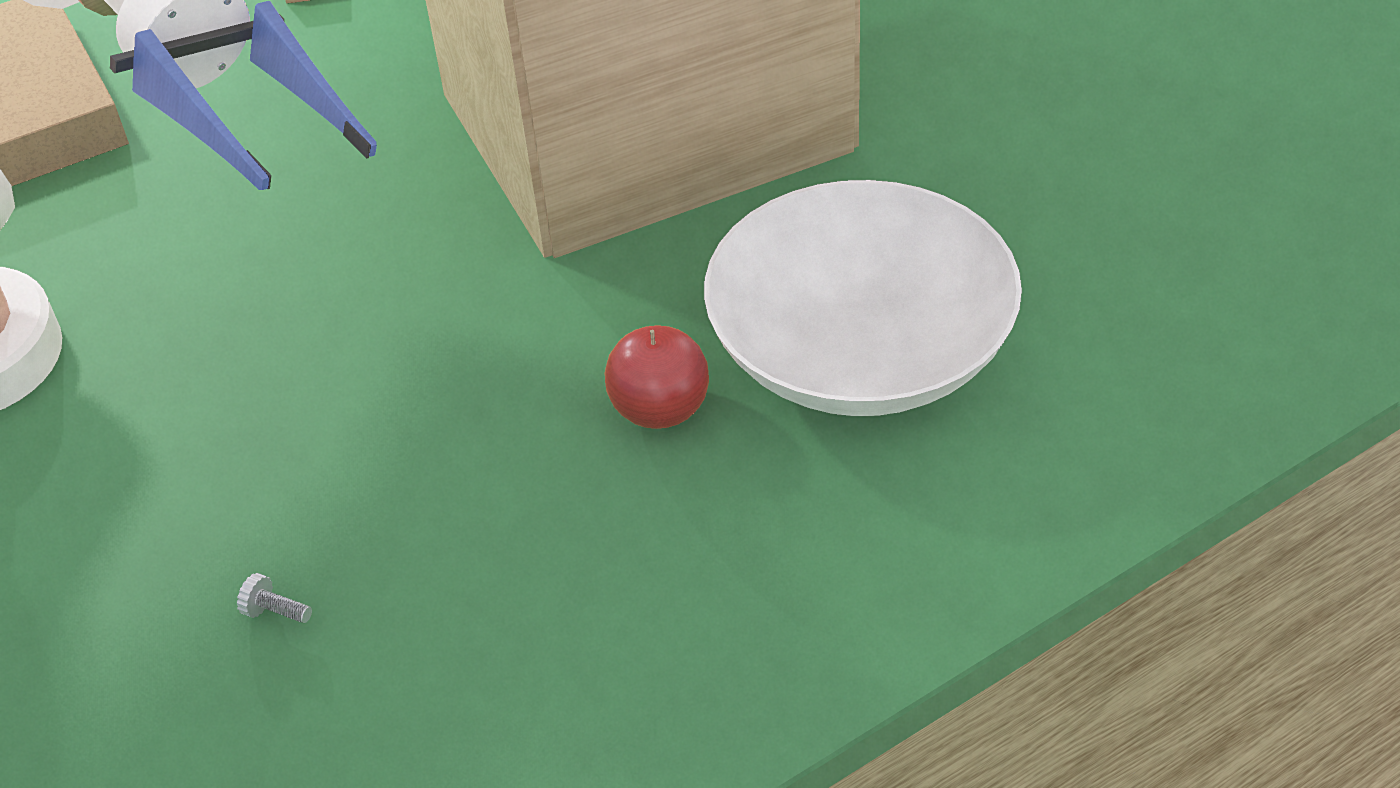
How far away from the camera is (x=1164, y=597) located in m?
1.774

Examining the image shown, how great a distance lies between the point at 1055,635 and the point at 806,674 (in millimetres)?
142

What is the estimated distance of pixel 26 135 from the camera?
4.221 feet

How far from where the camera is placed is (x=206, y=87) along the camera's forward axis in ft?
4.499

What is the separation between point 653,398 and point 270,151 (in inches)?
15.77

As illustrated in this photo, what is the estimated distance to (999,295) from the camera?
113.0cm

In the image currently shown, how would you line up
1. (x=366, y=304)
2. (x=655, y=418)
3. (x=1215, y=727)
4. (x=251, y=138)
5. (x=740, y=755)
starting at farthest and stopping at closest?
(x=1215, y=727) → (x=251, y=138) → (x=366, y=304) → (x=655, y=418) → (x=740, y=755)

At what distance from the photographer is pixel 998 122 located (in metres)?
1.295

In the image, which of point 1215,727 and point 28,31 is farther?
point 1215,727

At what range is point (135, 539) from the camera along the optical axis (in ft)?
3.562

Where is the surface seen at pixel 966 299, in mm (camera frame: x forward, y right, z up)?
(1154, 164, 58)

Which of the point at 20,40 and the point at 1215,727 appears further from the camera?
the point at 1215,727

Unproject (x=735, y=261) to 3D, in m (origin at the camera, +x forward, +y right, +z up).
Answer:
(1.158, 0.022, 0.082)

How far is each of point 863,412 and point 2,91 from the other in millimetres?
674

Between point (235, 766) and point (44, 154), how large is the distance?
1.739ft

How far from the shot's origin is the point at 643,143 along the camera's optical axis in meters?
1.194

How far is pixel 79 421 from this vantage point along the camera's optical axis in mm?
1152

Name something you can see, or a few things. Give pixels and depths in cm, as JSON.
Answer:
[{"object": "bowl", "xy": [862, 296], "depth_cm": 118.1}]
